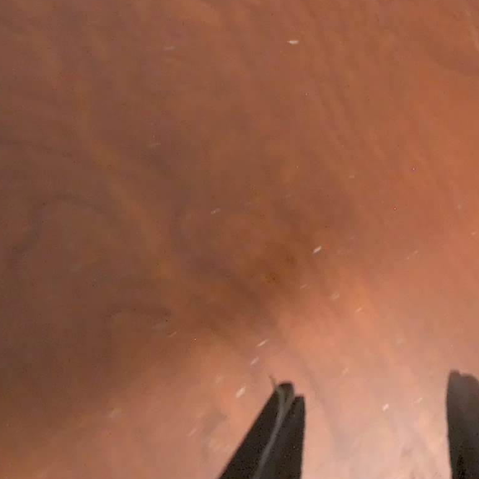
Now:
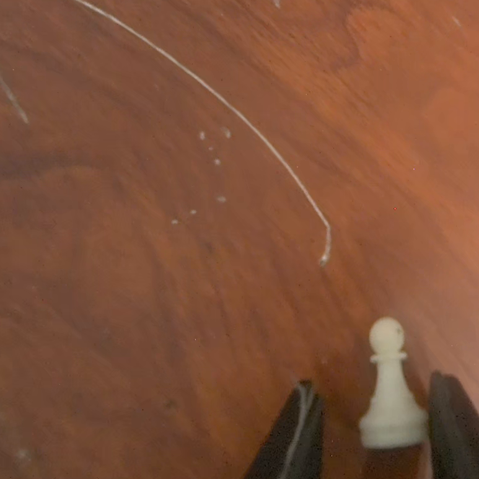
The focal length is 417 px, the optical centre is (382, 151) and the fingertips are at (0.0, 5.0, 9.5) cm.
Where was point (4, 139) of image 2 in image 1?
[468, 54]
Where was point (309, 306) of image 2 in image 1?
out of view
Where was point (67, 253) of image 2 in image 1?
out of view
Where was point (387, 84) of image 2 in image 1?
out of view
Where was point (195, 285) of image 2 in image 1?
out of view
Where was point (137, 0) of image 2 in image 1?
out of view
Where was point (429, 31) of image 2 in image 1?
out of view
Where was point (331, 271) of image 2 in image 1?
out of view
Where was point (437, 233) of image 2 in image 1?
out of view
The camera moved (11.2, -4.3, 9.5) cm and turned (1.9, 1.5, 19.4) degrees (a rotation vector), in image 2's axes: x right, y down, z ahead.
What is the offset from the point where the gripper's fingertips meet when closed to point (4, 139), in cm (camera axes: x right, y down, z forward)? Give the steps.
Match in image 1: (468, 54)
Lens distortion: small
With the camera's turn undone = (468, 54) rotated by (-1.9, -1.5, -19.4) degrees = (422, 48)
Shift in x = 422 - 4 = 418 px
Pixels from centre = 422 - 382 = 40 px
Depth = (focal length · move right - pixels from centre · move ahead) / shift = (417 · 11.2 - 40 · 9.5) / 418 = (4670.4 - 380) / 418 = 4290.4 / 418 = 10.3 cm
Right of the camera = (x - centre x) · depth / focal length = (4 - 382) · 10.3 / 417 = -9.3 cm
Down from the camera = (y - centre y) · depth / focal length = (139 - 151) · 10.3 / 417 = -0.3 cm
Offset = (right, down, depth) - fingertips = (-9.3, -0.3, 10.3) - (0.0, 5.0, 9.5) = (-9.3, -5.3, 0.8) cm
Between the fingers? no
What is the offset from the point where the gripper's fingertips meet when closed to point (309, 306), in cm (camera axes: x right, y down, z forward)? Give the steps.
Match in image 1: out of view, so can't triangulate
Estimated depth ≈ 10.2 cm
Right of the camera ≈ -1.8 cm
Down from the camera ≈ 3.5 cm
Offset = (right, down, depth) - fingertips = (-1.8, 3.5, 10.2) - (0.0, 5.0, 9.5) = (-1.8, -1.5, 0.7) cm
Between the fingers? maybe
